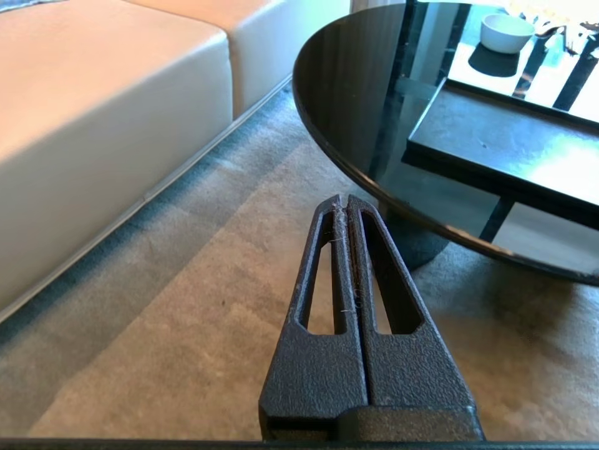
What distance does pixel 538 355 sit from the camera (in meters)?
0.886

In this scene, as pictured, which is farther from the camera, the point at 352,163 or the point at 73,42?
the point at 73,42

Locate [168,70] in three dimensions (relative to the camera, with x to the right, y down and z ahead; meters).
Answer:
(-0.279, -0.329, 0.883)

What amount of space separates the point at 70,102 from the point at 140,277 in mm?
434

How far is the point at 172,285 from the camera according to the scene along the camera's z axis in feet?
3.225

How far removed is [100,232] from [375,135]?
621 mm

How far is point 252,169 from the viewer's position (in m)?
1.312

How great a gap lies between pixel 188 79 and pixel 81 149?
31.6 cm

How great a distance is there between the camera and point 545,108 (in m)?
0.727

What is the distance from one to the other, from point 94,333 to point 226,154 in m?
0.694

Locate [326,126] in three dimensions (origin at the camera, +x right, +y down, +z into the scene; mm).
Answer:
(43, -160, 671)

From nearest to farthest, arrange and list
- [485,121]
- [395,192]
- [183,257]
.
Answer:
[395,192]
[485,121]
[183,257]

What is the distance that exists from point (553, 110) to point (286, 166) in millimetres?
778

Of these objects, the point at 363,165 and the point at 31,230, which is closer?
the point at 363,165

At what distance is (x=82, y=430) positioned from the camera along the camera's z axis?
741 millimetres

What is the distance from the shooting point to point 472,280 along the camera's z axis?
3.370 feet

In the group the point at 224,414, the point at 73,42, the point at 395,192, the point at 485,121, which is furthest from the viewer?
the point at 73,42

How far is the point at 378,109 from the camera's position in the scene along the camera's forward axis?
721 mm

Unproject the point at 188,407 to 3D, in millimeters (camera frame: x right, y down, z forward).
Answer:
(-213, 350, 779)

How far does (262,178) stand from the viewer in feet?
4.196

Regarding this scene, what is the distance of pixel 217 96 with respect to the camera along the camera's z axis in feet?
3.609

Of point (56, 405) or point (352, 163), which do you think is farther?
point (56, 405)

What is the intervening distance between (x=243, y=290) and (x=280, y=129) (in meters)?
0.697
